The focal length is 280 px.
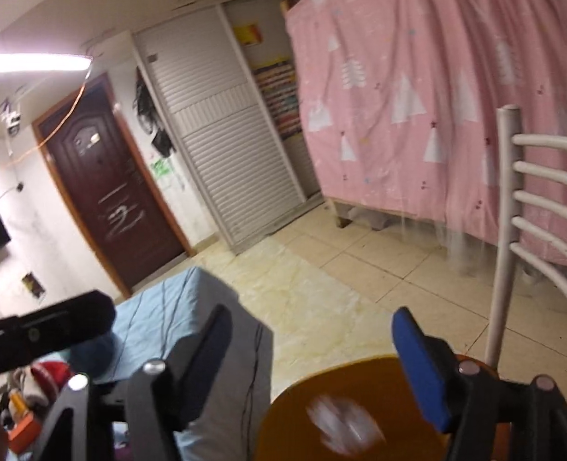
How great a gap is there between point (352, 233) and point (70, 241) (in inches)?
100.15

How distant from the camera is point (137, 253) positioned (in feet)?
8.387

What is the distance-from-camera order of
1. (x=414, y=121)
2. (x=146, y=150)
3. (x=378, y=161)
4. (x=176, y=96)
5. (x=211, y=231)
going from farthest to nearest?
(x=211, y=231) > (x=146, y=150) > (x=176, y=96) > (x=378, y=161) > (x=414, y=121)

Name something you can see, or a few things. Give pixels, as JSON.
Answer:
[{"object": "crumpled foil wrapper", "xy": [346, 427]}, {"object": "orange box", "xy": [23, 429]}]

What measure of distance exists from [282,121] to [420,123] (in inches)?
56.51

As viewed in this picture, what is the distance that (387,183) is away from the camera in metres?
1.326

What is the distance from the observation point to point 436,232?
1187 millimetres

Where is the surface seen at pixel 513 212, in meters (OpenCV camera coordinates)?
(0.280, -0.026, 0.265)

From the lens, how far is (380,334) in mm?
1047

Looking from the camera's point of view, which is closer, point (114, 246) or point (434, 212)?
point (434, 212)

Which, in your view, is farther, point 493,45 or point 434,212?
point 434,212

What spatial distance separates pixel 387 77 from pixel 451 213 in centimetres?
67.0

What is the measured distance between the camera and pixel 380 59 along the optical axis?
107.4 centimetres

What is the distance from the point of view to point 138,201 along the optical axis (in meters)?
2.501

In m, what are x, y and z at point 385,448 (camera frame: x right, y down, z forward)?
(0.142, 0.322, 0.308)

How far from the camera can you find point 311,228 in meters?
2.138

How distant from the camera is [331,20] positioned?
118.0cm

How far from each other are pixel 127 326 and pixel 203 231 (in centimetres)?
248.8
